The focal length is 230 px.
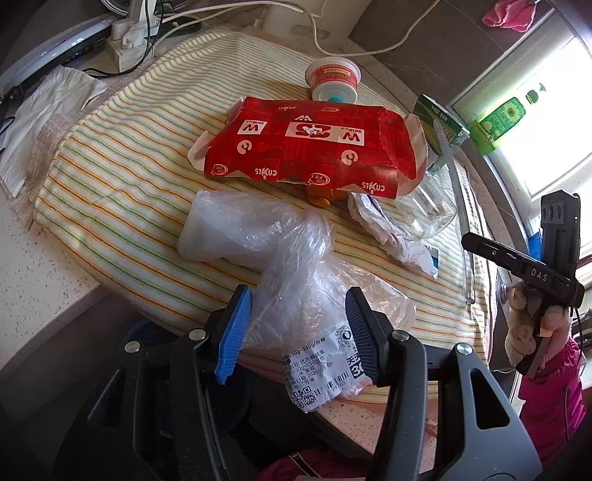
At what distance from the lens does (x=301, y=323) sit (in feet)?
0.41

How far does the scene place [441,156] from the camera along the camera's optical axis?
217mm

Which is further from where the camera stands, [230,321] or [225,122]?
[225,122]

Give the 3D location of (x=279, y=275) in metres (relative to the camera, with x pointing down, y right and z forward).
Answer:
(0.022, -0.009, 0.126)

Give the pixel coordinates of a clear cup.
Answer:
[429,211]

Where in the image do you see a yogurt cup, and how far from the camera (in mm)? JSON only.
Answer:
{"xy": [333, 80], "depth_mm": 236}

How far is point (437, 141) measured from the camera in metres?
0.21

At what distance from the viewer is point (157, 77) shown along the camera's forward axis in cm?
16.2

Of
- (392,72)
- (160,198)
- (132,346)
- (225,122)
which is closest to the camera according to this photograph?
(132,346)

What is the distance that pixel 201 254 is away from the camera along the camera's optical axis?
127 millimetres

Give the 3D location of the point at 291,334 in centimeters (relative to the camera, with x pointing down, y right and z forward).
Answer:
(5.6, -0.2, 12.1)

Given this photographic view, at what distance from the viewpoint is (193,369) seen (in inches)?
2.17

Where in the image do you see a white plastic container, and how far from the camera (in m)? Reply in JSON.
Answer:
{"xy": [218, 233], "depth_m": 0.124}

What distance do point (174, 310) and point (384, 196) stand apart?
0.15 metres

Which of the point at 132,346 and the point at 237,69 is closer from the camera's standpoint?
the point at 132,346

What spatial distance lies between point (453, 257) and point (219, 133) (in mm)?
277

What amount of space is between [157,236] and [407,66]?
0.63 meters

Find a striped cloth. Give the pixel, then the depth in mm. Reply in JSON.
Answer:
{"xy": [122, 192], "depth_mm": 114}

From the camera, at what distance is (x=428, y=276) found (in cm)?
19.3

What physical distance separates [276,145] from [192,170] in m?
0.06

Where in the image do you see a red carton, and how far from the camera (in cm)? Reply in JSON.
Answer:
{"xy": [311, 144], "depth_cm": 14.5}

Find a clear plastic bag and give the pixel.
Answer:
[315, 307]

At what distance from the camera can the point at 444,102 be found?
1.290ft
